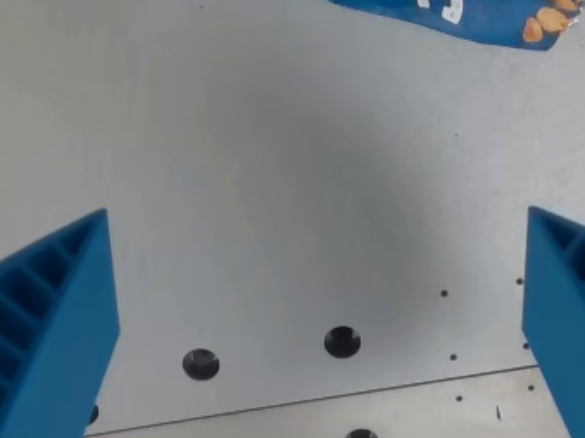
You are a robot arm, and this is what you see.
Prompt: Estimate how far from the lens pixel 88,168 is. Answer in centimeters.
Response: 47.3 cm

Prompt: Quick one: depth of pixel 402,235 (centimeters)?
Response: 48.5 cm

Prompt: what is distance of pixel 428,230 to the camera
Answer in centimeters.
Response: 48.4 cm

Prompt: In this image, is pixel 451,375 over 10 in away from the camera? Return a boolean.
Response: True

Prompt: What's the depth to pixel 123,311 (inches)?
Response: 19.8 in

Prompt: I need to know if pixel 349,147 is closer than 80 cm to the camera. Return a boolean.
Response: True

